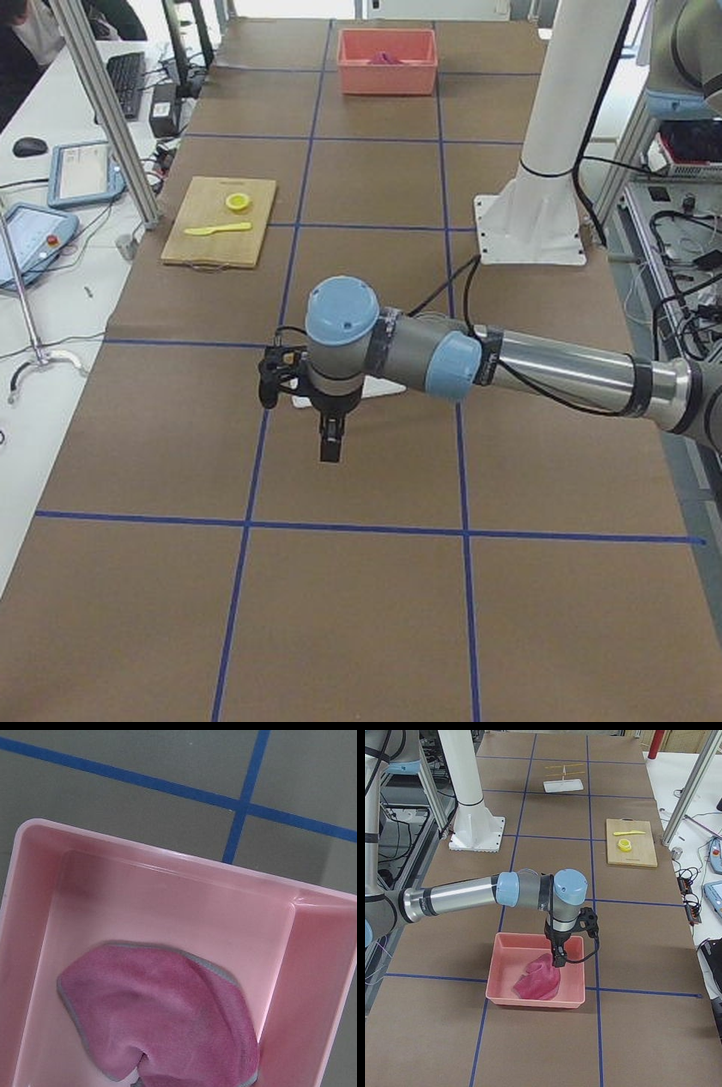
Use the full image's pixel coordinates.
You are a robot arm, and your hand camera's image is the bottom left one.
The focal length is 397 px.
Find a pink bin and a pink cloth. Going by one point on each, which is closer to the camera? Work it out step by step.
Pink bin: pixel (32, 976), depth ≈ 36.8 cm
Pink cloth: pixel (160, 1036), depth ≈ 31.0 cm
Comparison: 31.0 < 36.8
Closer to the camera: pink cloth
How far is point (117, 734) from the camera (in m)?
0.352
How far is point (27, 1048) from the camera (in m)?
0.383
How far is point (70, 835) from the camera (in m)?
0.278
